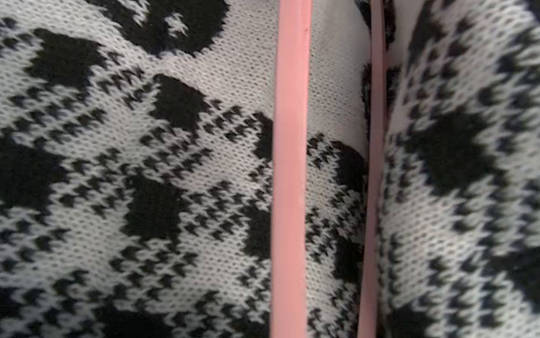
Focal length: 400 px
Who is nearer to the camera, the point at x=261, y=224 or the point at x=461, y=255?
The point at x=461, y=255
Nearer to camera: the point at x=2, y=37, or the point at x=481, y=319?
The point at x=481, y=319
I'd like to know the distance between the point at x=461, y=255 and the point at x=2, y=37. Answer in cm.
14.7 cm
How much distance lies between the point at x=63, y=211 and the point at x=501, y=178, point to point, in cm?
11.9 cm
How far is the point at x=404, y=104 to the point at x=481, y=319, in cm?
5.8 cm
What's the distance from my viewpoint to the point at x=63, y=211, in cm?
12.2 cm
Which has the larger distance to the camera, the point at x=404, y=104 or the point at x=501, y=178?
The point at x=404, y=104
